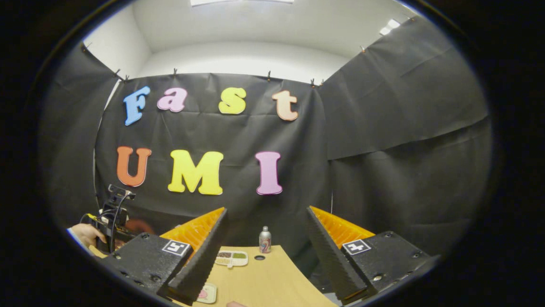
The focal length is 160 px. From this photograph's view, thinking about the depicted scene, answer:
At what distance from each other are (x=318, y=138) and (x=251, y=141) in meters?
0.57

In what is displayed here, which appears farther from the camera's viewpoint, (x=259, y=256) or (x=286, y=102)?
(x=286, y=102)

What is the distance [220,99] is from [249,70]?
1.564ft

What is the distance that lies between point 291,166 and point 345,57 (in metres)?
2.72

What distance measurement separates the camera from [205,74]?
1.03 metres

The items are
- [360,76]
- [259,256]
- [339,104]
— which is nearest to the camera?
[259,256]

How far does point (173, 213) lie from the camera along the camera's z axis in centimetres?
82.8

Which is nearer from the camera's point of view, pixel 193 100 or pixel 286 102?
pixel 193 100

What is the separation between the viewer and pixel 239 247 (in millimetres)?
839

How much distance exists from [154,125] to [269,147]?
89.6cm

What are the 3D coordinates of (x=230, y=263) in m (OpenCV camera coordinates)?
(-0.219, 0.681, 0.605)

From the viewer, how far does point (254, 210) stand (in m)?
1.01

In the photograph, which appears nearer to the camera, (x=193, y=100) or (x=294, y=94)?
(x=193, y=100)

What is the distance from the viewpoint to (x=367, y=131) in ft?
2.96

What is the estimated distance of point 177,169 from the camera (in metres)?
0.88

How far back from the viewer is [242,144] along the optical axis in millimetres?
1076

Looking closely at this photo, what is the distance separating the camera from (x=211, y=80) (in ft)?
3.44

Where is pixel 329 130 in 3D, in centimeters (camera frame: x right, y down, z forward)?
(50.0, -22.1, 127.3)

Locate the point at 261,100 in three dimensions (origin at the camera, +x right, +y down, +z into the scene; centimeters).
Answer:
(-8.9, -49.5, 119.9)

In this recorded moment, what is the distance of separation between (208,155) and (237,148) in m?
0.21

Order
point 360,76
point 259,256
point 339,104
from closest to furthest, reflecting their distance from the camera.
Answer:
point 259,256
point 360,76
point 339,104

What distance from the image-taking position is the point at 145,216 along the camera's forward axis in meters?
0.72

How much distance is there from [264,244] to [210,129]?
36.94 inches
